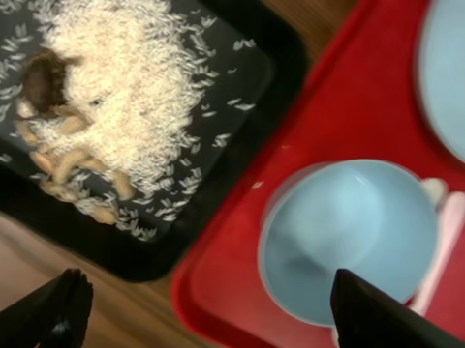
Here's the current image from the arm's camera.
Euclidean distance, fingertips → the rice scraps at pixel 129,92 in centimetres? Roughly is fine.
Answer: approx. 15 centimetres
From the jaws, how far left or right is the black tray at pixel 274,69 in centimetres? Roughly is fine.
Answer: right 4 centimetres
Going 30 centimetres along the direction the fingers point: short of the black tray at pixel 274,69 still? True or false?
Answer: false
How far is the black tray at pixel 274,69 displaced vertically from the end effector's aim, in the end effector frame in centimetres? Roughly is fine.
Answer: up 4 centimetres
